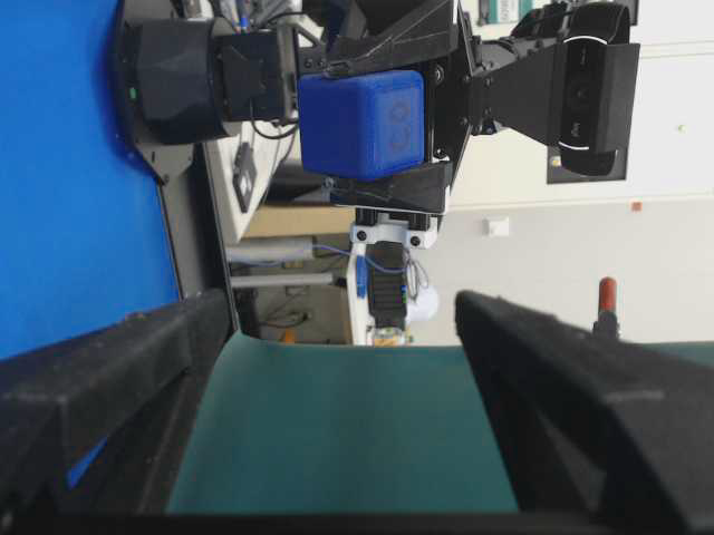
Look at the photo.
(1) Check whether the distance from the camera to the block at (364, 124) exceeds 17 centimeters. Yes or no?
Solution: yes
(2) Check whether the distance from the camera to the surface at (311, 383) exceeds 200 centimeters. Yes or no?
Solution: no
(3) Check whether the distance from the camera to the surface at (56, 113) exceeds 110 centimeters. Yes or no?
Solution: no
